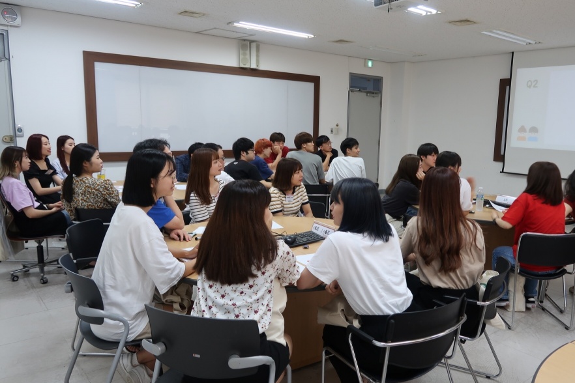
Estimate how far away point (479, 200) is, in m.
4.352
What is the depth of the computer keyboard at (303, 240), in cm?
270.9
